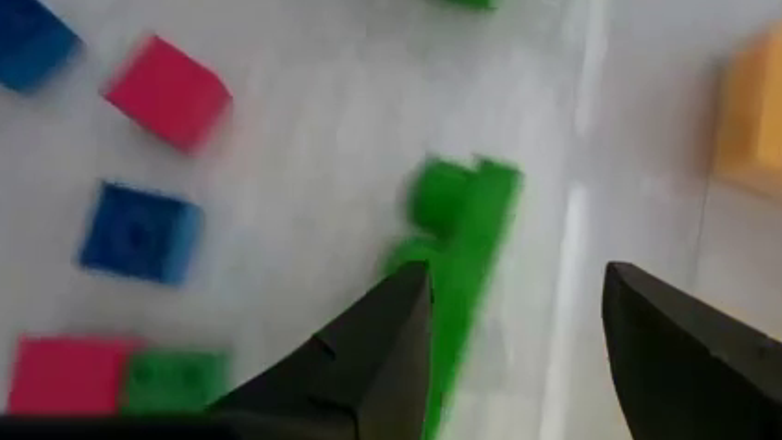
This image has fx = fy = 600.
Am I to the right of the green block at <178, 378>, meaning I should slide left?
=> yep
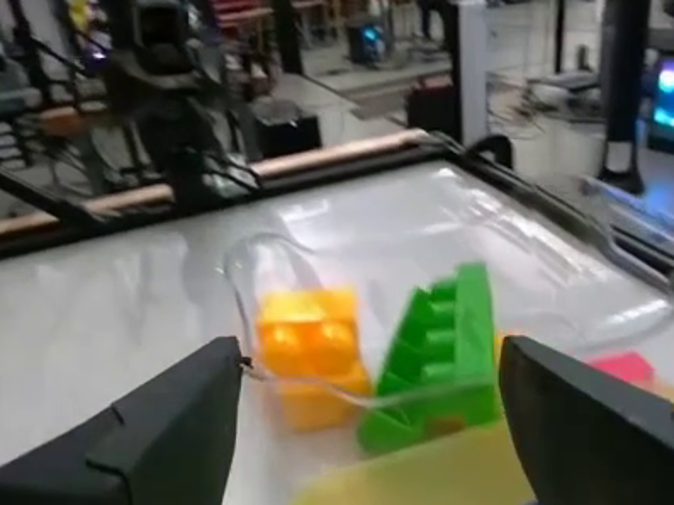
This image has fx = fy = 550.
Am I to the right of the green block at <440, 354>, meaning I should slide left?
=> nope
